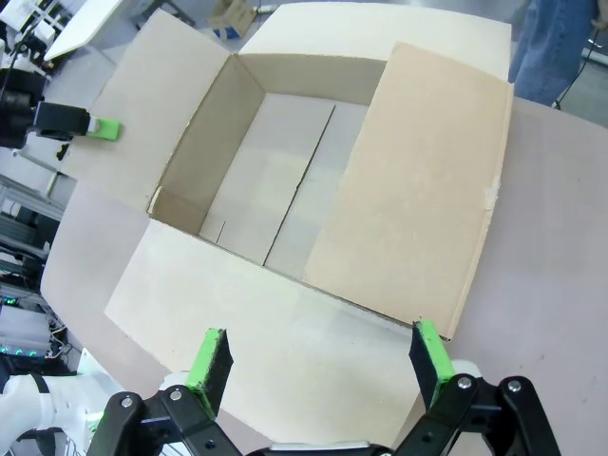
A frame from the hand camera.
Query: I want to know how far pixel <104, 164> is from the camera.
A. 344 mm
B. 726 mm
Result: A.
Query: What depth would a depth sensor at the camera report for pixel <384, 114>?
A. 471 mm
B. 164 mm
C. 278 mm
Result: C.
Query: Find the distance between pixel <333, 176> and the camera.
A. 252 mm
B. 431 mm
Result: B.
Query: Find the depth of pixel <515, 132>.
A. 361 mm
B. 253 mm
Result: A.
Query: How much distance separates the camera from pixel <453, 28>?
A. 305 mm
B. 1215 mm
C. 608 mm
D. 2427 mm
Result: A.
